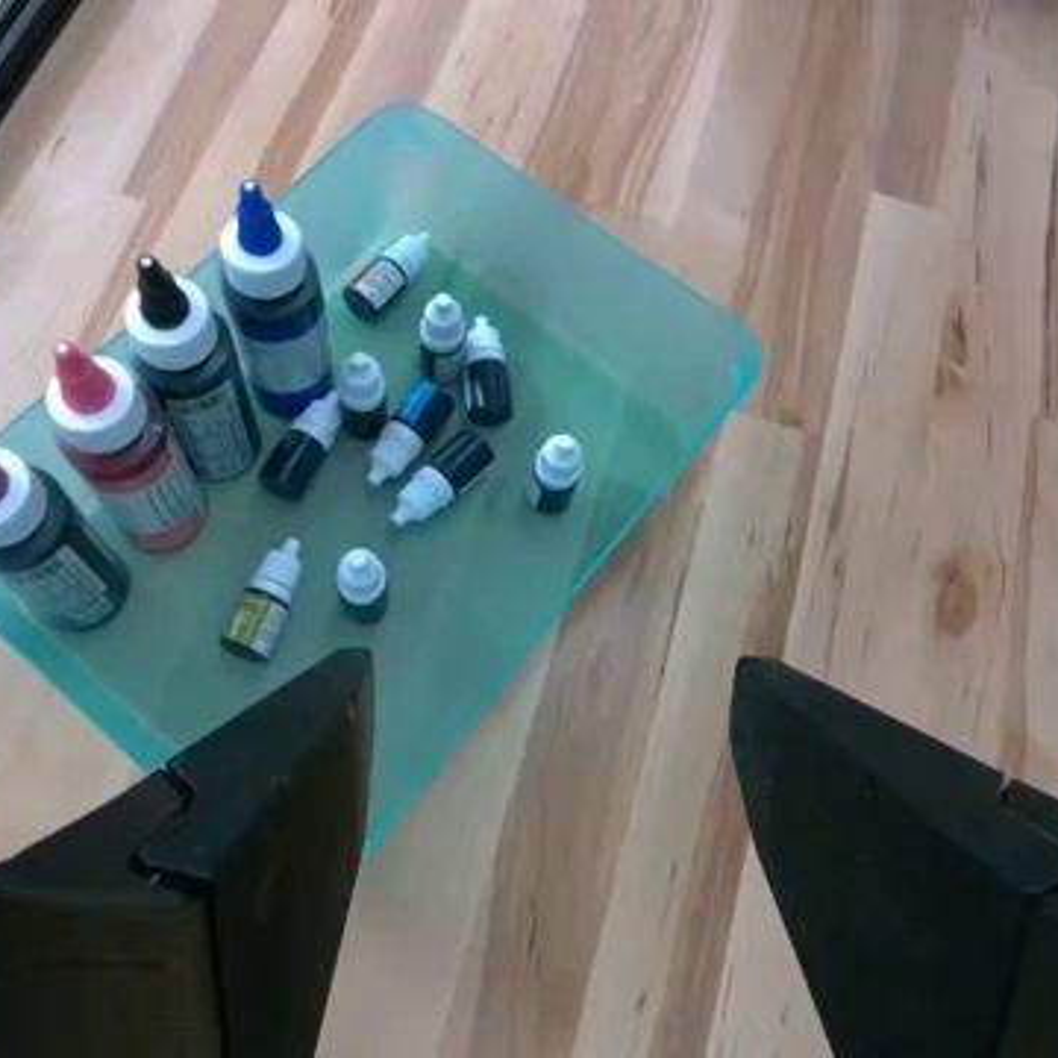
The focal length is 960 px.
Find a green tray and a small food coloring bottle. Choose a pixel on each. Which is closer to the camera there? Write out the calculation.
Green tray: pixel (633, 354), depth: about 41.2 cm
Small food coloring bottle: pixel (265, 601), depth: about 35.4 cm
Comparison: 35.4 < 41.2
Answer: small food coloring bottle
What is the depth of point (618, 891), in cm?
33.9
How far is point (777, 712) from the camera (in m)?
0.094
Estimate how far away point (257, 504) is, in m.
0.387
